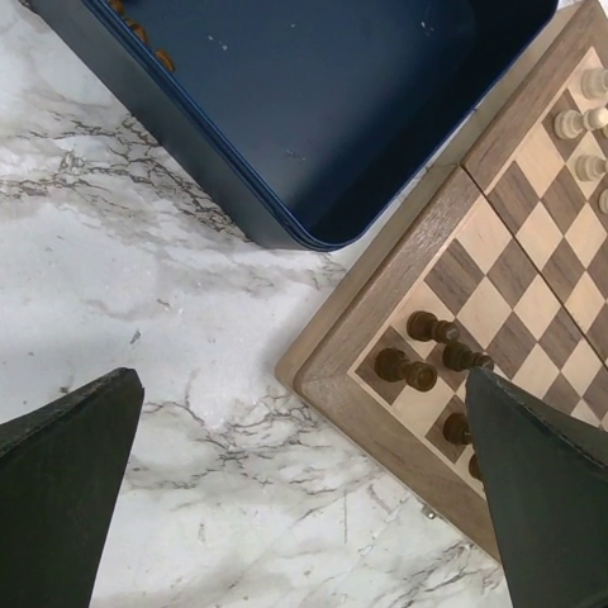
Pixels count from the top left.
Relative to my fingertips, how far to the side is the small brown pawn at x=455, y=364? -> For the small brown pawn at x=455, y=364: 75 millimeters to the right.
Teleop check — nudging the hand 200 millimeters forward, would it still be short of the small brown pawn at x=455, y=364? -> No
If the end effector travels 200 millimeters straight along where it's pointed, does it stop short of the dark brown pawn at x=399, y=370? -> No
To get my fingers lined up with the dark brown pawn at x=399, y=370, which way and how far do I move sideways? -> For the dark brown pawn at x=399, y=370: 42 millimeters to the right.
